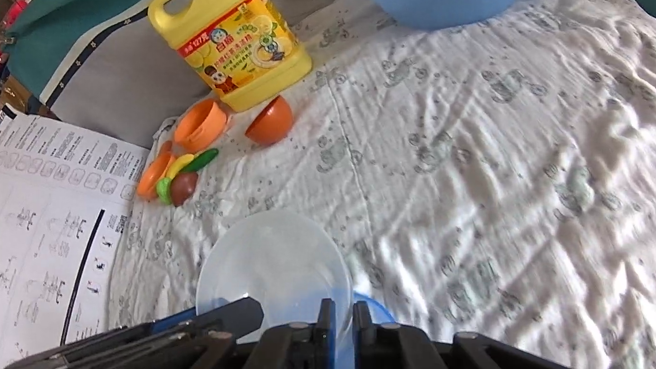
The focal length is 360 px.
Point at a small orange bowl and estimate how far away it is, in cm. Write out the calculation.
Pixel: (271, 127)
Edge pixels: (255, 142), (290, 106)
Size in the image = sqrt((290 - 255)**2 + (142 - 106)**2) = 50 px
True size ~ 5.9 cm
Depth = focal length * true size / size in the image = 360 * 5.9 / 50 = 42.5 cm
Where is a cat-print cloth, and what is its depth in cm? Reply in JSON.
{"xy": [509, 178], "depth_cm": 25.0}
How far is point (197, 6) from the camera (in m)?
0.366
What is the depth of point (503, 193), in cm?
24.7
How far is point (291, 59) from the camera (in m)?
0.453
